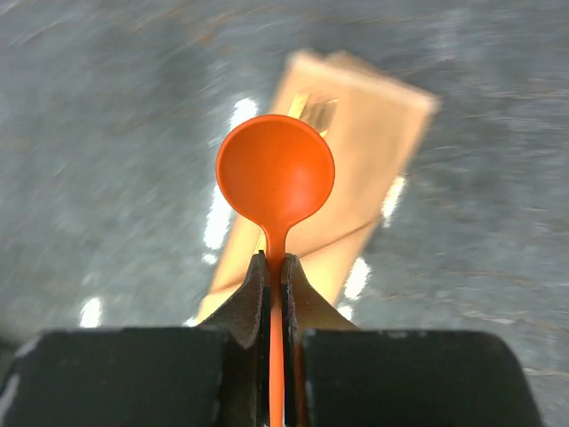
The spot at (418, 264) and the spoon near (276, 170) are 6.2 in apart.
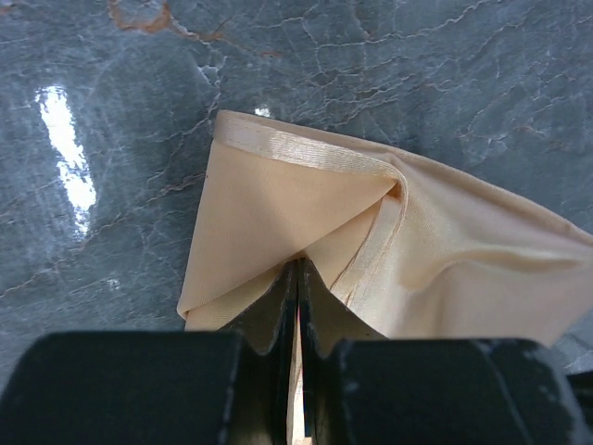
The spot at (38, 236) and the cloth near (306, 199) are 3.5 in apart.
